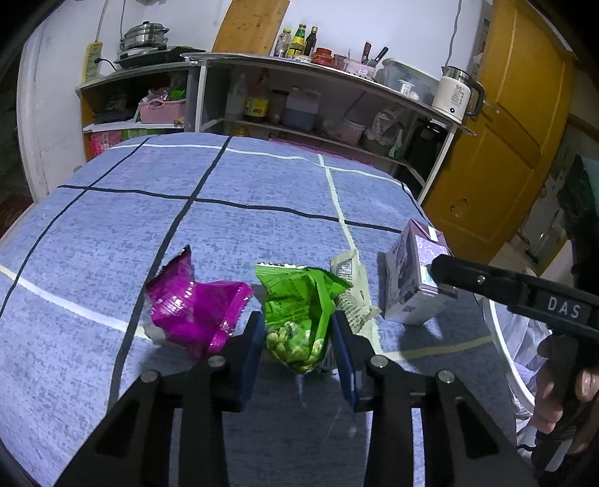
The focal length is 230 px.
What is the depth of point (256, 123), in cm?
97.1
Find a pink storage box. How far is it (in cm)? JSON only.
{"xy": [157, 110], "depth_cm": 65.3}
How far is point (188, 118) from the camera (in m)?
0.706
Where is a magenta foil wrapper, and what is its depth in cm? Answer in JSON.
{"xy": [198, 315], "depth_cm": 10.9}
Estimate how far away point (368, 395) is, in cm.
6.3
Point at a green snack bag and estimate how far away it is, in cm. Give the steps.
Location: (300, 295)
Endpoints: (272, 353), (307, 266)
Apparent size = √((307 − 272)² + (353 − 266)²) = 94 px
Real size ≈ 5.2 cm
Distance = focal length × real size / apparent size = 230 × 5.2 / 94 = 12.7 cm
